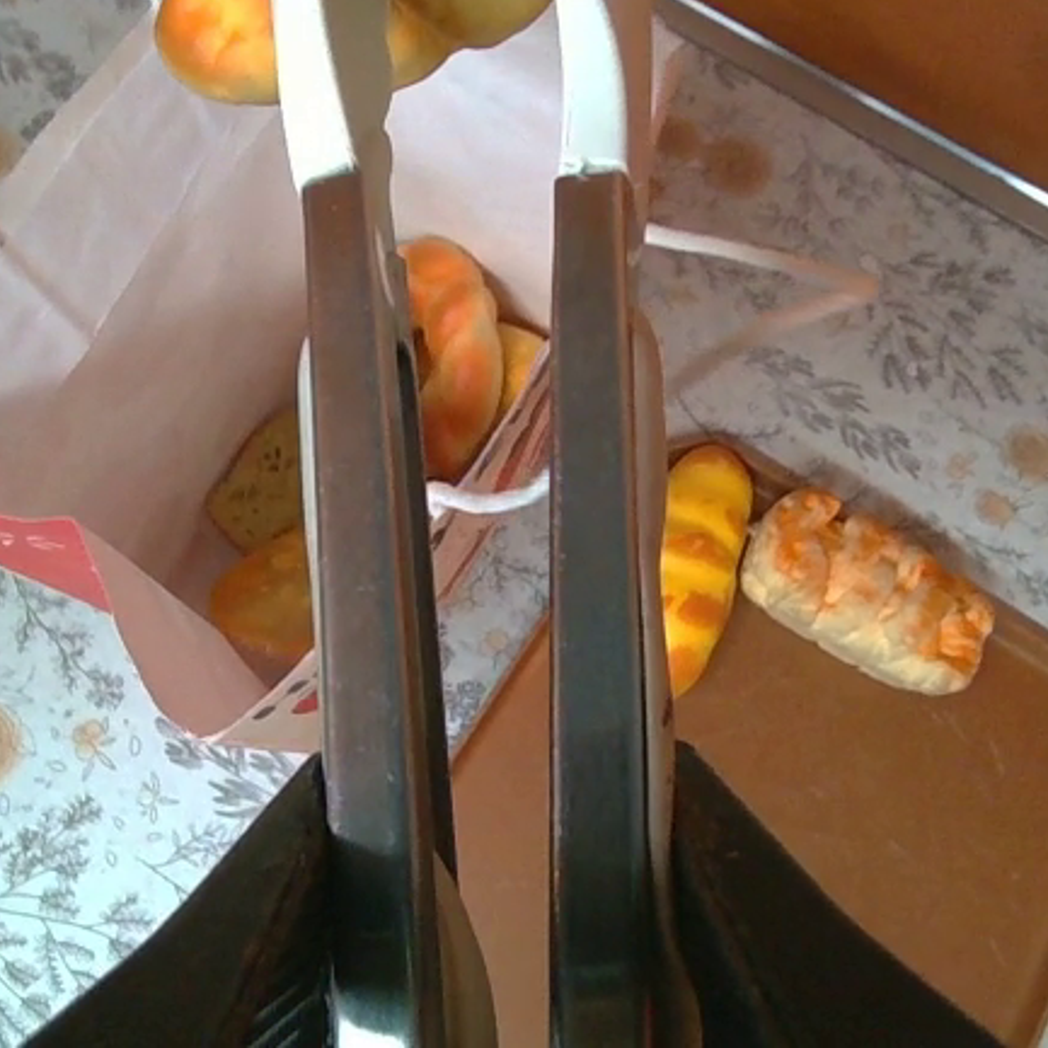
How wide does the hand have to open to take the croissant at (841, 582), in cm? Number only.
6.3
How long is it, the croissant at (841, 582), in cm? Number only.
11.2
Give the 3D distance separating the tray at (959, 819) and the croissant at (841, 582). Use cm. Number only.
12.4
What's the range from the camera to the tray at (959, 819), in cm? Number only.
42.6
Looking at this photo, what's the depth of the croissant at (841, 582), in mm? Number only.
417
